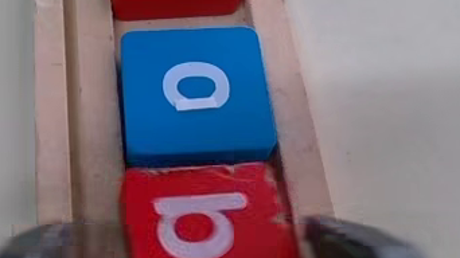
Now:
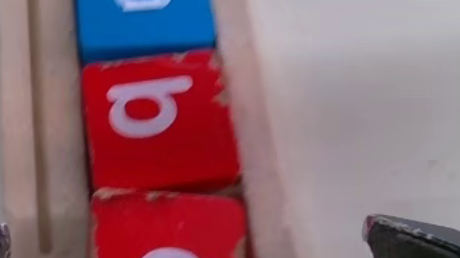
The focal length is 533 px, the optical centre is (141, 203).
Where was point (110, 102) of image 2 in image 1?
[158, 216]
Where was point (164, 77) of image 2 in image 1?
[217, 191]
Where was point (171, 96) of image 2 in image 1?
[224, 213]
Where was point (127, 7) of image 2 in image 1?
[178, 105]
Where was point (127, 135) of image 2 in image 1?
[175, 256]
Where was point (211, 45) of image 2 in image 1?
[271, 150]
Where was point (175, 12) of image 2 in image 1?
[231, 113]
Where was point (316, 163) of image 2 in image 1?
out of view
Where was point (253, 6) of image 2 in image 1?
[314, 102]
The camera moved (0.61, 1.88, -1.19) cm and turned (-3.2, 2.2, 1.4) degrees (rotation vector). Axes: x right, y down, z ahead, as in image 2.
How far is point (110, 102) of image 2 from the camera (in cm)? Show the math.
Match in image 1: (158, 216)
Lens distortion: small
Corrected for the turn = (158, 216) rotated by (3.2, -2.2, -1.4) degrees = (137, 186)
Shift in y = 186 - 102 = 84 px
Pixels from centre = 186 - 203 = -17 px
Depth = (focal length * move down - pixels from centre * move ahead) / shift = (533 * 1.88 - (-17) * (-1.19)) / 84 = (1002.04 - 20.23) / 84 = 981.81 / 84 = 11.7 cm
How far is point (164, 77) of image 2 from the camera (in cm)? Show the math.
Match in image 1: (217, 191)
Lens distortion: small
Corrected for the turn = (217, 191) rotated by (3.2, -2.2, -1.4) degrees = (196, 160)
Shift in y = 160 - 77 = 83 px
Pixels from centre = 160 - 203 = -43 px
Depth = (focal length * move down - pixels from centre * move ahead) / shift = (533 * 1.88 - (-43) * (-1.19)) / 83 = (1002.04 - 51.17) / 83 = 950.87 / 83 = 11.5 cm
